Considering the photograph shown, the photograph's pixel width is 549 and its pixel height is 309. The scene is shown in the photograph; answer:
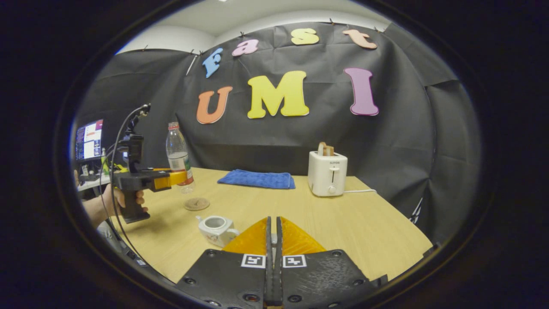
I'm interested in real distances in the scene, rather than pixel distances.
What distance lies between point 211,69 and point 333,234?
1.42 m

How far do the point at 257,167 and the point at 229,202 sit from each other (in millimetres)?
386

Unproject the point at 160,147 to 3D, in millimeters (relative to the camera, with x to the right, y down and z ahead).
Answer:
(-972, -105, 834)

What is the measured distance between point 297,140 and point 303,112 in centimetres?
17.2

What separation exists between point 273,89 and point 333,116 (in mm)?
384

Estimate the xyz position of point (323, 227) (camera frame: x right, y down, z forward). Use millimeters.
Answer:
(121, 198, 292)

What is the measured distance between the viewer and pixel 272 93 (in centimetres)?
70.5

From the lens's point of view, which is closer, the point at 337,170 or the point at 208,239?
the point at 208,239

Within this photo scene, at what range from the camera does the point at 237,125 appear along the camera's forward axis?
799 mm

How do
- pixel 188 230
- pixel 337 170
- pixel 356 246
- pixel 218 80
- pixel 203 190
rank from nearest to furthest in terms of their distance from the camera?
pixel 356 246 → pixel 188 230 → pixel 337 170 → pixel 203 190 → pixel 218 80

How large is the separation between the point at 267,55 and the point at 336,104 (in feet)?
2.02

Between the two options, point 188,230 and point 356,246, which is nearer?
point 356,246

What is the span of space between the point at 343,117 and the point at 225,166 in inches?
30.49

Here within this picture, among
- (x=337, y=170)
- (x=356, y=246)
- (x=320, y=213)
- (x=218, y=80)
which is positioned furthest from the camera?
(x=218, y=80)

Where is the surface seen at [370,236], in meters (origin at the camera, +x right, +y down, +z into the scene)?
(0.221, 0.208, 0.211)

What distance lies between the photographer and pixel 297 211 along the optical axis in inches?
15.16

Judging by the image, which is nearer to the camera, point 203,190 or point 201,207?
point 201,207

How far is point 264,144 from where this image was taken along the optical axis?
756 millimetres

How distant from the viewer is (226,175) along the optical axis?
2.261 ft

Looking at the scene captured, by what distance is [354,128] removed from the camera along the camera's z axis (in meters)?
0.57

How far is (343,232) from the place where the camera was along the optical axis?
25.6 cm

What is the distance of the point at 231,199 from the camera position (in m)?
0.46

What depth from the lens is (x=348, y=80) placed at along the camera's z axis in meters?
0.51
